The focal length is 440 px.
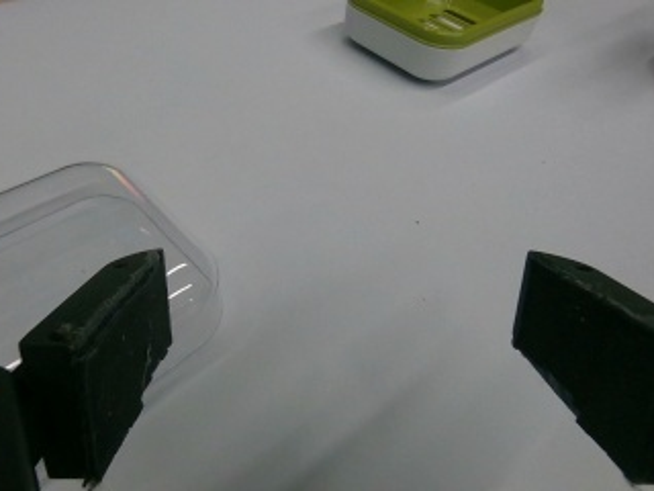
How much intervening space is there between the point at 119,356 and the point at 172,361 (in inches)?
3.50

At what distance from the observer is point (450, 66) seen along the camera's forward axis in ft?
0.951

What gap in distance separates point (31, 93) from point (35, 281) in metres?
0.139

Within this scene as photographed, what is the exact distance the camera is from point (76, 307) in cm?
7.1

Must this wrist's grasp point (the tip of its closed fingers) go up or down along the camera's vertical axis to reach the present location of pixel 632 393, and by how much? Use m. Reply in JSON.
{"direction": "down", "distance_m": 0.017}

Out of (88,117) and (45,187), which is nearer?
(45,187)

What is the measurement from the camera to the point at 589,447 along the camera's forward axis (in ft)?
0.515

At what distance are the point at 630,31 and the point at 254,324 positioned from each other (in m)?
0.433

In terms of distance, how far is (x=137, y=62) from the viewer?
27.9 cm

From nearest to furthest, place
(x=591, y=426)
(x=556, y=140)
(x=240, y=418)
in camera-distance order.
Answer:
(x=591, y=426), (x=240, y=418), (x=556, y=140)

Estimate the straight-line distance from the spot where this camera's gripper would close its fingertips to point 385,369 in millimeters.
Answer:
68

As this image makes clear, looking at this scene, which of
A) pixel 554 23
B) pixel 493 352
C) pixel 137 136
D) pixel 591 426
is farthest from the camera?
pixel 554 23

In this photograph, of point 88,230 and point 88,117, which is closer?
point 88,230

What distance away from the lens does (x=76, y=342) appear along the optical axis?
6.2 cm

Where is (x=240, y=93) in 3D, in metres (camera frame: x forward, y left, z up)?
(0.270, 0.054, 0.094)

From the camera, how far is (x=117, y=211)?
19.7 centimetres

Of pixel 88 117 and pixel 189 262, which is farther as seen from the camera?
pixel 88 117

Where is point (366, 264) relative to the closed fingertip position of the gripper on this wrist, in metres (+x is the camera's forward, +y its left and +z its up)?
(0.083, -0.013, -0.002)

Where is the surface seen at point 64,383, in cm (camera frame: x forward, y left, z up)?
(6.2, 3.8, -2.0)

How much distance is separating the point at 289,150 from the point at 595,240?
0.528 ft

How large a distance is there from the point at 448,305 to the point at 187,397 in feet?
0.357

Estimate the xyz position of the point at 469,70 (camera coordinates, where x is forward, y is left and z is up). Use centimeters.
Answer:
(32.0, -10.1, 12.5)

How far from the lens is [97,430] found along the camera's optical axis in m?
0.066

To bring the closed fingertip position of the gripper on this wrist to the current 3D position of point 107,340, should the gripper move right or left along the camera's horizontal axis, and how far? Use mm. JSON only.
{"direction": "left", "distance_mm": 39}

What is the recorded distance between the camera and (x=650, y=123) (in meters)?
0.303

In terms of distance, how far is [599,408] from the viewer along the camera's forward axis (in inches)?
3.11
